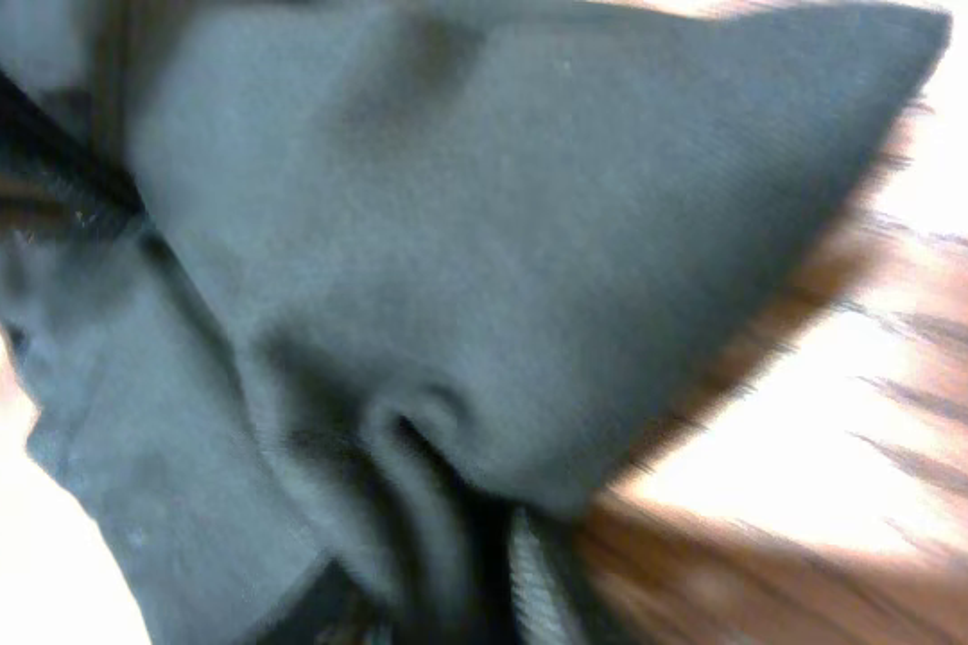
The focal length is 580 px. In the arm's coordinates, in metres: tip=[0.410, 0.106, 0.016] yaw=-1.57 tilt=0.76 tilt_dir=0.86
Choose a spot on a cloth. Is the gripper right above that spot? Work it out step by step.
Cloth: at (475, 235)
Going straight down, the gripper lands at: (456, 531)
Offset right in the image ~ -0.004 m
Offset up in the image ~ 0.051 m
Image right, in the arm's axes = (cos(yaw), sin(yaw)) = (cos(-1.57), sin(-1.57)) = (0.001, -1.000)
Image up, in the arm's axes = (-sin(yaw), cos(yaw)) = (1.000, 0.001)
Move = offset right * image right + offset up * image up = -0.004 * (0.001, -1.000) + 0.051 * (1.000, 0.001) = (0.051, 0.004) m
Target = tip + move = (0.410, 0.106) + (0.051, 0.004) = (0.461, 0.110) m
Length of the move = sqrt(0.051**2 + 0.004**2) = 0.051 m
Lined up (within 0.02 m)? 0.051 >= 0.02, so no
